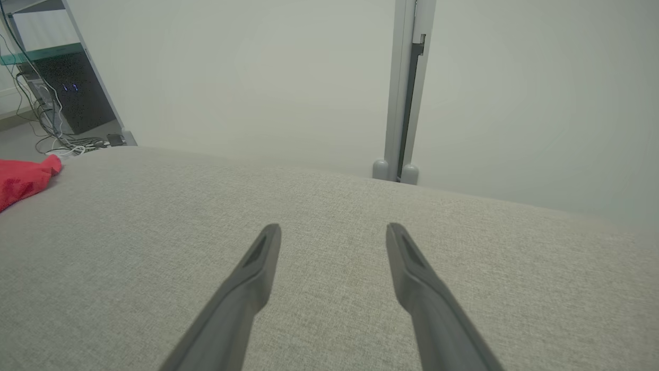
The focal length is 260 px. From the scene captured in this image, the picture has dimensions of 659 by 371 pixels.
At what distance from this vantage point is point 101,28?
0.791 metres

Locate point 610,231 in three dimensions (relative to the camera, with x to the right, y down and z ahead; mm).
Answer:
(278, 45, 244)

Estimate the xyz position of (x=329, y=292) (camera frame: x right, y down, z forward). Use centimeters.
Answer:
(0.0, 7.8, 18.4)

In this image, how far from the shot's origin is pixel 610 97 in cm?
43.2

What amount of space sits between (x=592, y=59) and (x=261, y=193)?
0.564 meters

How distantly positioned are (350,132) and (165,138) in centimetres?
69.5

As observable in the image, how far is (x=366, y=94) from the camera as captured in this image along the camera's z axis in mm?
599

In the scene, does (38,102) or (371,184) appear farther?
(38,102)

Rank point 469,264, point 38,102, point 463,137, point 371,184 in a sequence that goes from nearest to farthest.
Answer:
point 469,264, point 371,184, point 463,137, point 38,102

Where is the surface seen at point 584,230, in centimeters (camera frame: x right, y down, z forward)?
(25.1, 4.4, 24.6)

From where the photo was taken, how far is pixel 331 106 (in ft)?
2.121

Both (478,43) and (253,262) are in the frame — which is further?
(478,43)

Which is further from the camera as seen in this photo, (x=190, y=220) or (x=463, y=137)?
(x=463, y=137)

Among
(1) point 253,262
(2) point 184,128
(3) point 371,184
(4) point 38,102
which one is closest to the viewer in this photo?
(1) point 253,262

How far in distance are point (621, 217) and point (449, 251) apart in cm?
56.9

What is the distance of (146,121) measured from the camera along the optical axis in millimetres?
932

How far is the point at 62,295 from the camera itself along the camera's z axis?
19.0 cm

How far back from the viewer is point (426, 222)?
0.845 ft

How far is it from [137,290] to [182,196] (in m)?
0.140

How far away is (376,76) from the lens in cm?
57.4

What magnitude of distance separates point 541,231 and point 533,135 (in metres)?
0.354

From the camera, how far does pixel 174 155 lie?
0.455 m

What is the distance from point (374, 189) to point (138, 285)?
0.250m
